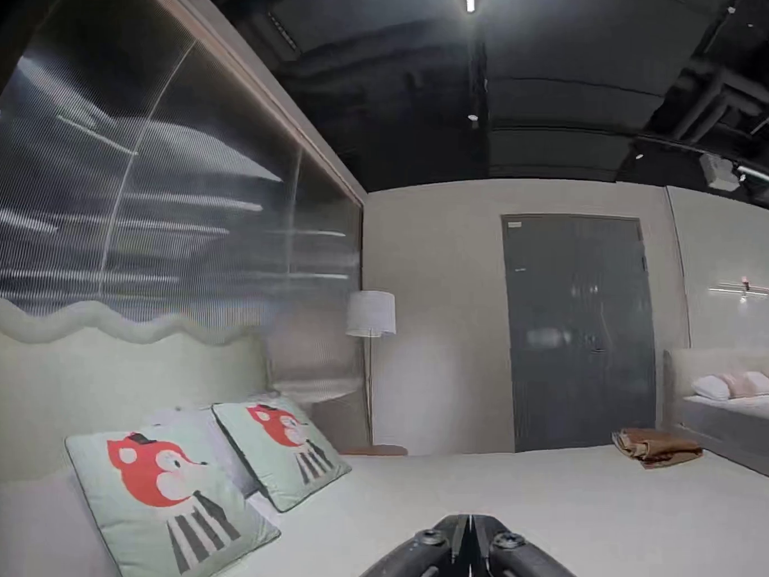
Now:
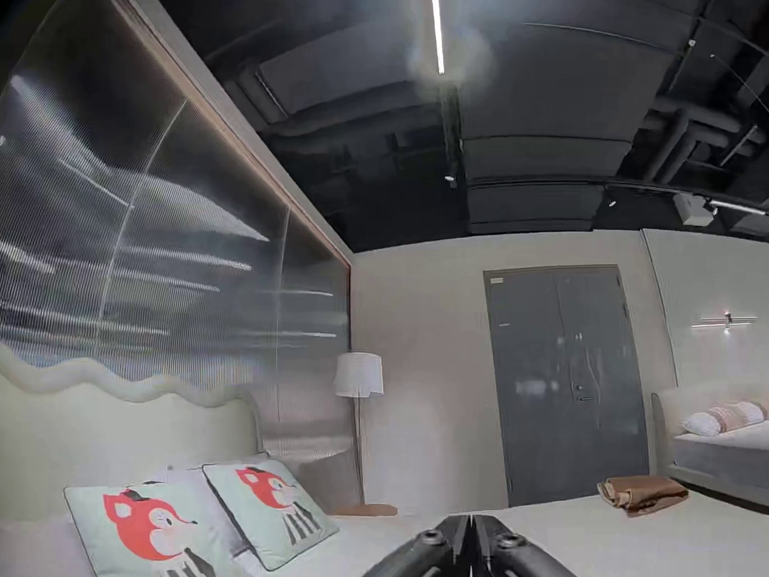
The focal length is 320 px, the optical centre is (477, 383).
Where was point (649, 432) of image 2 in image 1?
[658, 389]
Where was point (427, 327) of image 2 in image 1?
[441, 269]
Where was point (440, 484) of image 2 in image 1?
[448, 427]
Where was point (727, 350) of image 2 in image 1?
[742, 319]
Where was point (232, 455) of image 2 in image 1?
[243, 393]
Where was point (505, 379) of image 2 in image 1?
[518, 326]
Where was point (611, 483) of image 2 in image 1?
[626, 434]
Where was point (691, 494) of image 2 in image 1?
[705, 452]
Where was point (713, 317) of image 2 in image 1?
[731, 283]
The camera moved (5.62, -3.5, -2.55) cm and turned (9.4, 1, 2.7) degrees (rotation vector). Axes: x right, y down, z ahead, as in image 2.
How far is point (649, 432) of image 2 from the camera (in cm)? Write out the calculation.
In image 1: (658, 389)
Lens distortion: too large to triangulate
Estimated depth ≈ 291.9 cm
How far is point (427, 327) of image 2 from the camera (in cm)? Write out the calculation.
In image 1: (441, 269)
Lens distortion: small
With the camera's turn undone = (441, 269) rotated by (-9.4, -1, -2.7) degrees = (433, 327)
Shift in x = 433 − 427 = 6 px, too small to triangulate
Estimated depth ≈ 306.3 cm
